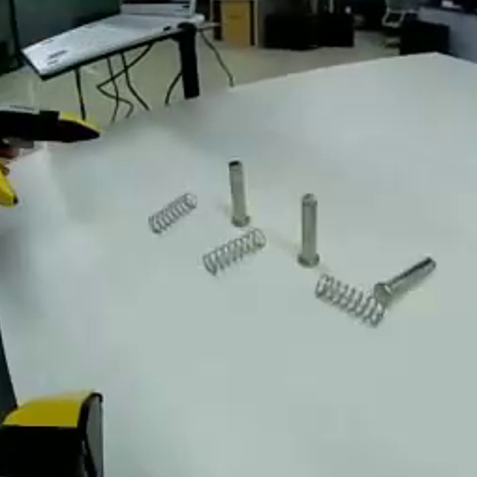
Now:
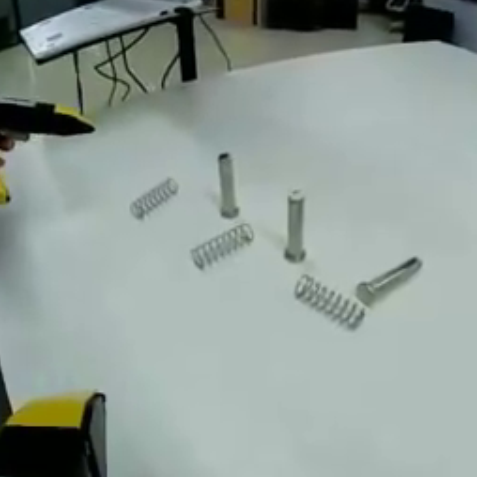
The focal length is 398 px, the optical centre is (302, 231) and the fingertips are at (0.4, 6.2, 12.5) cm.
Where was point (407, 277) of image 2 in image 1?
[422, 277]
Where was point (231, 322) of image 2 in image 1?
[246, 325]
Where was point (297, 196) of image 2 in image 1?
[310, 199]
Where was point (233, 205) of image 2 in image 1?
[244, 213]
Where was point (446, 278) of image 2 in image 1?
[457, 279]
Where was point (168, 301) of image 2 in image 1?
[179, 307]
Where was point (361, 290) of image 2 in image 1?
[378, 290]
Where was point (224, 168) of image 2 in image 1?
[235, 175]
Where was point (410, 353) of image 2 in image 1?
[428, 351]
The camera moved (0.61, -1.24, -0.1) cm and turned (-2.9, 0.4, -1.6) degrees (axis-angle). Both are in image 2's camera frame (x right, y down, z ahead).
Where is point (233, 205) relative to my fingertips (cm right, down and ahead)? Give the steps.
Same point in image 1: (244, 213)
Lens distortion: small
Without the rotation = (244, 213) rotated by (2.9, -0.4, 1.6) degrees = (242, 191)
Disparity in y = 191 - 205 = -14 px
Pixels from centre = 191 - 231 = -40 px
Depth = (focal length × move down - pixels from centre × move ahead) / disparity = (398 × (-1.24) - (-40) × (-0.1)) / (-14) = (-493.52 - 4) / (-14) = -497.52 / (-14) = 35.5 cm
Right of the camera = (x - centre x) × depth / focal length = (233 - 302) × 35.5 / 398 = -6.2 cm
Down from the camera = (y - centre y) × depth / focal length = (205 - 231) × 35.5 / 398 = -2.3 cm
From the fingertips = (right, down, depth) - fingertips = (-6.2, -2.3, 35.5) - (0.4, 6.2, 12.5) = (-6.6, -8.5, 23.0) cm
Would closing now pinch that exact spot? no
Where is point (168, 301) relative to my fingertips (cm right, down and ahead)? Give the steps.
Same point in image 1: (179, 307)
Lens distortion: small
Without the rotation = (179, 307) rotated by (2.9, -0.4, 1.6) degrees = (175, 283)
Disparity in y = 283 - 301 = -18 px
Pixels from centre = 283 - 231 = 52 px
Depth = (focal length × move down - pixels from centre × move ahead) / disparity = (398 × (-1.24) - 52 × (-0.1)) / (-18) = (-493.52 - (-5.2)) / (-18) = -488.32 / (-18) = 27.1 cm
Right of the camera ≈ -9.7 cm
Down from the camera ≈ 5.0 cm
From the fingertips = (right, down, depth) - fingertips = (-9.7, 5.0, 27.1) - (0.4, 6.2, 12.5) = (-10.1, -1.2, 14.6) cm
Would closing now pinch that exact spot? no
